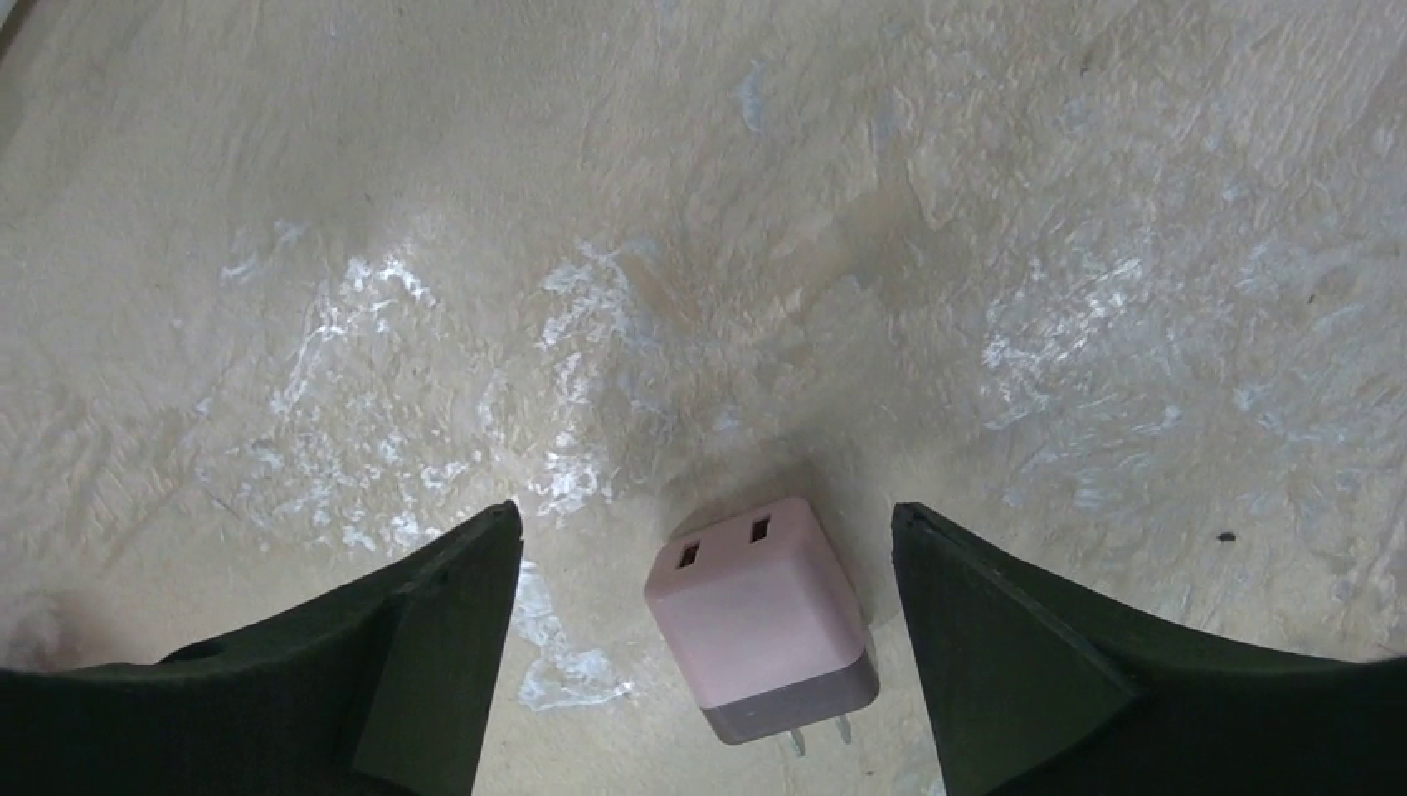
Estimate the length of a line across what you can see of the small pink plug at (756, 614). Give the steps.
Physical size ~ 4.8 cm
Edge pixels: (725, 521), (795, 728)
Size in pixels = sqrt((795 - 725)**2 + (728 - 521)**2) = 219 px
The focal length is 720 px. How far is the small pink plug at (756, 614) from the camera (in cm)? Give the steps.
Distance from the camera = focal length * physical size / size in pixels = 720 * 4.8 / 219 = 15.8 cm
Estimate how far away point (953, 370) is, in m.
0.158
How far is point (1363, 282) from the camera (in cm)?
14.5
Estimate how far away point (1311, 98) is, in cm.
13.6
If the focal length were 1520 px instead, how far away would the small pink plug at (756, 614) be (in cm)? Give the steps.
Distance from the camera = focal length * physical size / size in pixels = 1520 * 4.8 / 219 = 33.3 cm
